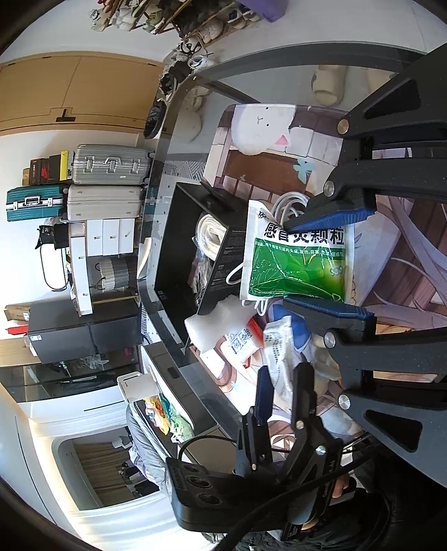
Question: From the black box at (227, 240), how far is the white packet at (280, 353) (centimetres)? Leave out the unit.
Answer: 10.4

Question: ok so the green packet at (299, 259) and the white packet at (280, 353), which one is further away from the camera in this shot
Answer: white packet

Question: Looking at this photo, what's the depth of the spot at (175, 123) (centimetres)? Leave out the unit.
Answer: 45.0

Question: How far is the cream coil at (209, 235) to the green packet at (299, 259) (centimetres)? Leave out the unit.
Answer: 17.6

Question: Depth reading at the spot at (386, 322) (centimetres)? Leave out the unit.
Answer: 14.4

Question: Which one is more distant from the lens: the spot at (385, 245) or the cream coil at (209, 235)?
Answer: cream coil at (209, 235)

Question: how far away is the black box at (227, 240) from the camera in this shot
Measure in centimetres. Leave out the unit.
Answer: 18.1

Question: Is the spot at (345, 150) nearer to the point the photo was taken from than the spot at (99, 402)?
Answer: Yep.

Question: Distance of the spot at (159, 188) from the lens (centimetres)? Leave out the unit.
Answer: 50.0

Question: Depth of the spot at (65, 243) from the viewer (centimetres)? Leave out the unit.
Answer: 142.1

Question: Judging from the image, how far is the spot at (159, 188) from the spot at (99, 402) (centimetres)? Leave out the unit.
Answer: 344.7

